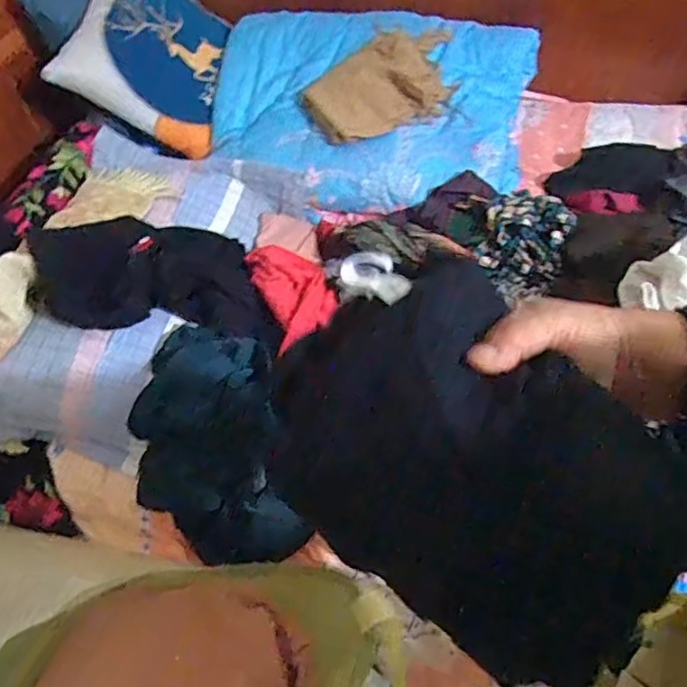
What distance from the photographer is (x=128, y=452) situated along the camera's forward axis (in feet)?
2.956

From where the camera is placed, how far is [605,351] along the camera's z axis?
0.989 ft

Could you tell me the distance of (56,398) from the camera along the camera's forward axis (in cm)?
88.4

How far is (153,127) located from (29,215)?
1.015ft

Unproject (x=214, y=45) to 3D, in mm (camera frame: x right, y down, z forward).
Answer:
(-278, -643, 1276)

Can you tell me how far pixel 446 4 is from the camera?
136.6cm

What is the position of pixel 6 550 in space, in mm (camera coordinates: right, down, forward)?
(-474, 291, 841)

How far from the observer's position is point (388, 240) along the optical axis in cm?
106.7

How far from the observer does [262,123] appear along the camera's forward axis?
1.180 meters

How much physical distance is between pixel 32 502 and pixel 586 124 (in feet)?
4.199

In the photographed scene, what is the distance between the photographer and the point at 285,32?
1.257 metres

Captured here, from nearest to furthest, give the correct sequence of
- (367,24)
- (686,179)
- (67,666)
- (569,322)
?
(569,322) → (67,666) → (686,179) → (367,24)

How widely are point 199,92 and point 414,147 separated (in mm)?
466

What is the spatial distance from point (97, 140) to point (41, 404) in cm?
59.2

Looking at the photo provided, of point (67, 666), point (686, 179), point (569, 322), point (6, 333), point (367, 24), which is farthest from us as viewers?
point (367, 24)

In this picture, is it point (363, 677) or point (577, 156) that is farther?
point (577, 156)

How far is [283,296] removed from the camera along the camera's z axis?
0.995 m

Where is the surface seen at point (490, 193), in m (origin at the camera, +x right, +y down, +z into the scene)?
(0.276, -0.281, 1.102)

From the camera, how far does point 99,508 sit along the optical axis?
899mm

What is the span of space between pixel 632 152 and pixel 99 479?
110.7 cm

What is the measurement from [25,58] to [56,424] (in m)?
0.811

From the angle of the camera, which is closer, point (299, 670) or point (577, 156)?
point (299, 670)
